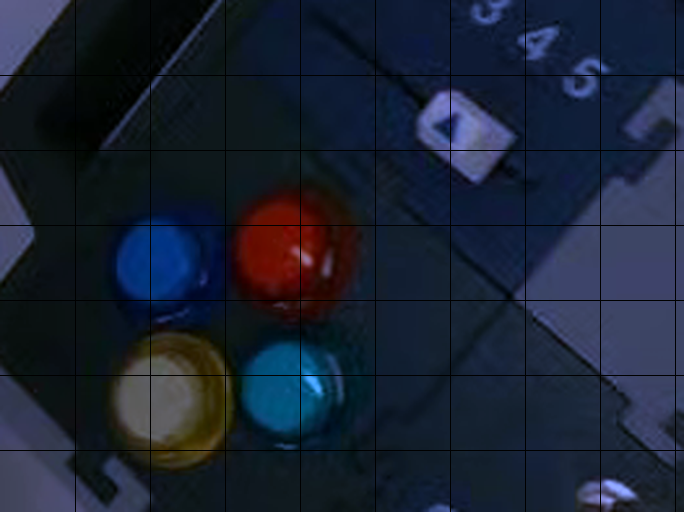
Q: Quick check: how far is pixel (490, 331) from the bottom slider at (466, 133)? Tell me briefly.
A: It's about 1.7 inches.
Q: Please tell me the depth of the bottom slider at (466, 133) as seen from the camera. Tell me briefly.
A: Its depth is about 9.6 inches.
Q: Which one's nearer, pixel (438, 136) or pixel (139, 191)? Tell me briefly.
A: Should be pixel (438, 136).
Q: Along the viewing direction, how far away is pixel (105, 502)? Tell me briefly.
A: Approximately 11.1 inches.
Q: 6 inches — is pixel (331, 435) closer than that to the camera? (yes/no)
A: No
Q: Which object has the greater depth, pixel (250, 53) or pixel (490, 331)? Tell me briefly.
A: Probably pixel (250, 53).
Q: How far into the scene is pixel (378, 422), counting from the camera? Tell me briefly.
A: That's 10.1 inches.
